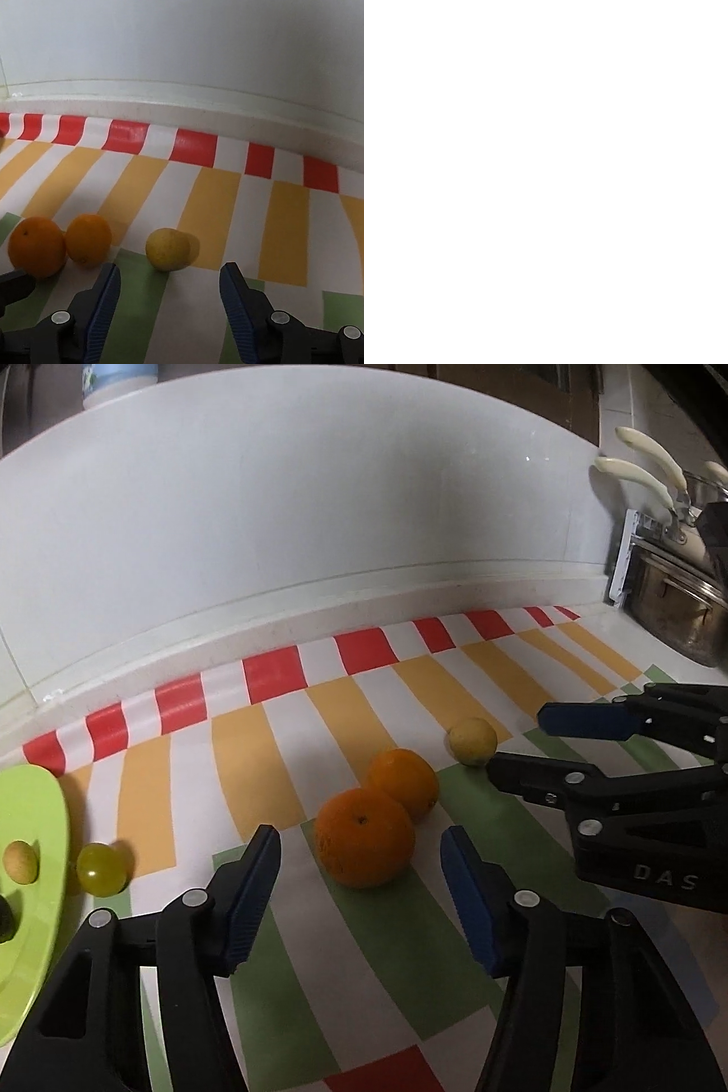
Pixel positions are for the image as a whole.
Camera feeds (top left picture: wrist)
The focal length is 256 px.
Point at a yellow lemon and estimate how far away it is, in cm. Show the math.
Position in the image: (167, 248)
Opposite edges: (145, 249), (190, 249)
Span in the image = 190 - 145 = 45 px
Physical span ≈ 2.8 cm
Depth = focal length × physical span / span in the image = 256 × 2.8 / 45 = 15.9 cm
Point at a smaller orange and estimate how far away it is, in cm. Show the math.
Position in the image: (88, 238)
Opposite edges: (88, 213), (88, 268)
Span in the image = 268 - 213 = 55 px
Physical span ≈ 3.5 cm
Depth = focal length × physical span / span in the image = 256 × 3.5 / 55 = 16.3 cm
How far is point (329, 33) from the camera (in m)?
0.16
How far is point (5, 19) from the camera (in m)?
0.21
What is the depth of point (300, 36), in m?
0.18
